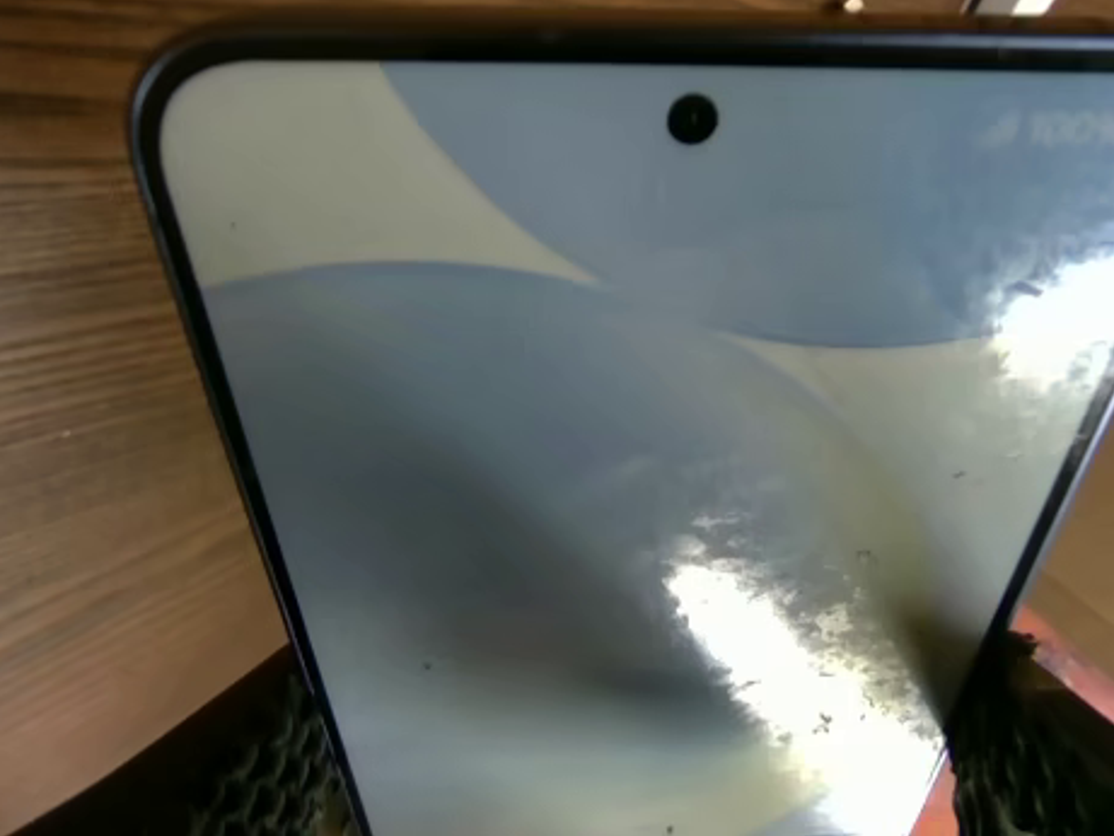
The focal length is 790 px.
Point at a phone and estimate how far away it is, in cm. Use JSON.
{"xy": [672, 298], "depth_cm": 6.6}
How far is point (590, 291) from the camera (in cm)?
6.5
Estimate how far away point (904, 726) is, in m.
0.092
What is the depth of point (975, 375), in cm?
6.9
